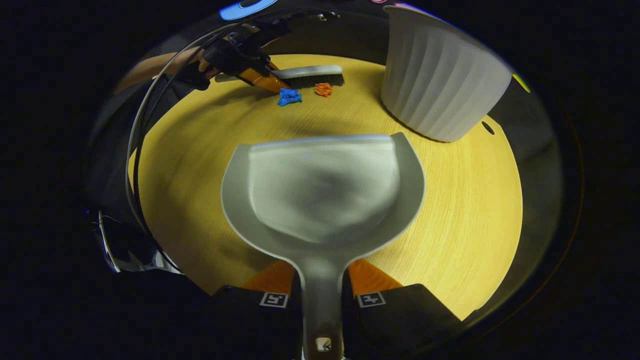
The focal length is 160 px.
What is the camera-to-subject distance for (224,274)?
0.152 meters

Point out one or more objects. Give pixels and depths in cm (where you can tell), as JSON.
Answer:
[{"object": "bin", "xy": [440, 85]}, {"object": "broom", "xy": [305, 74], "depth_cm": 23.3}, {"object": "dustpan", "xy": [322, 195], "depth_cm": 17.1}, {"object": "blue scrap", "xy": [289, 96], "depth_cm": 24.1}, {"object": "desktop", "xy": [450, 200], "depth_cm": 17.2}]

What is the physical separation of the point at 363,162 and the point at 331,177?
0.137 feet

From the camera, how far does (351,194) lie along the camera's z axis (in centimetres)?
16.8

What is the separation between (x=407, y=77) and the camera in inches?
5.69

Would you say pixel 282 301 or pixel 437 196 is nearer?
pixel 282 301

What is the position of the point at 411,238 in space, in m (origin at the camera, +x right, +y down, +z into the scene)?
(0.108, 0.074, 0.159)

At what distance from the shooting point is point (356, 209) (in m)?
0.162

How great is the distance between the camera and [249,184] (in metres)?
0.180

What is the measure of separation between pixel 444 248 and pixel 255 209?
24.7 cm

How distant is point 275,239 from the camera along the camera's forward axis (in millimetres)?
146

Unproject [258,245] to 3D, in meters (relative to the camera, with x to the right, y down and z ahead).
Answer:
(-0.053, 0.059, 0.119)

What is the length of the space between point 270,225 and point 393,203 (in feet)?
0.441

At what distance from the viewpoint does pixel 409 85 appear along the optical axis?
6.04 inches

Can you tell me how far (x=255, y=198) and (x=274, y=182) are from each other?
32 mm

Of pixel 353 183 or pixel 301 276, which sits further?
pixel 353 183

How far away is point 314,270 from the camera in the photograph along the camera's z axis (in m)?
0.106

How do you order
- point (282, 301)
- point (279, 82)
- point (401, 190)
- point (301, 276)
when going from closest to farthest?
1. point (282, 301)
2. point (301, 276)
3. point (401, 190)
4. point (279, 82)
